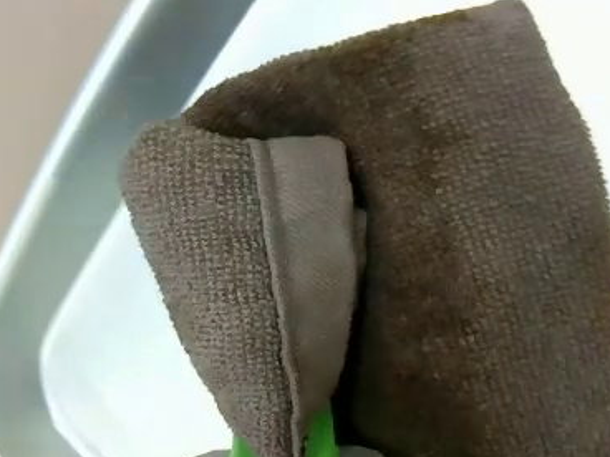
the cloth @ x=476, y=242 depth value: 11.4cm
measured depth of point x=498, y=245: 11.4cm
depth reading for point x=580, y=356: 11.4cm
